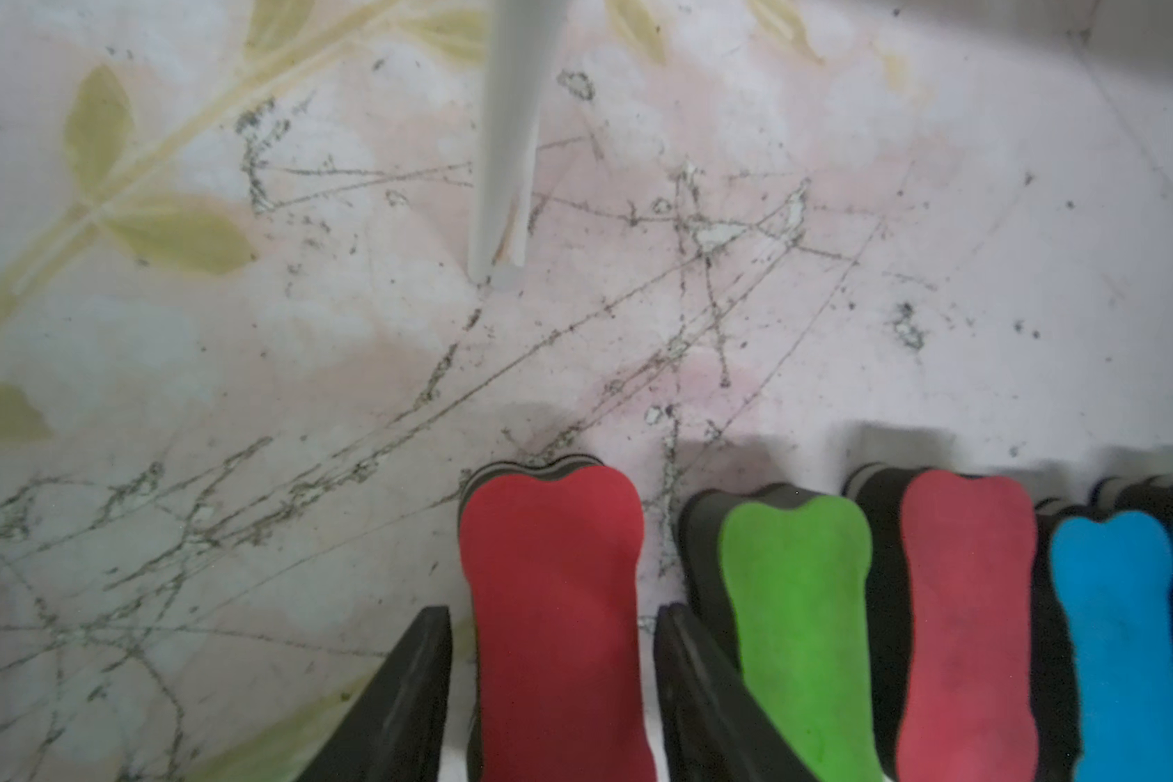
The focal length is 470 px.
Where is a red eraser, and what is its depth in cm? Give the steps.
Position in the image: (550, 541)
Edge pixels: (477, 632), (636, 625)
Size in pixels = sqrt((636 - 477)^2 + (632 - 625)^2) = 159 px
Real size ≈ 3.1 cm
Depth = focal length * real size / size in pixels = 470 * 3.1 / 159 = 9.2 cm
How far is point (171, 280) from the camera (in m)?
0.102
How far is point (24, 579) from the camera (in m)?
0.095
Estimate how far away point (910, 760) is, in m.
0.106
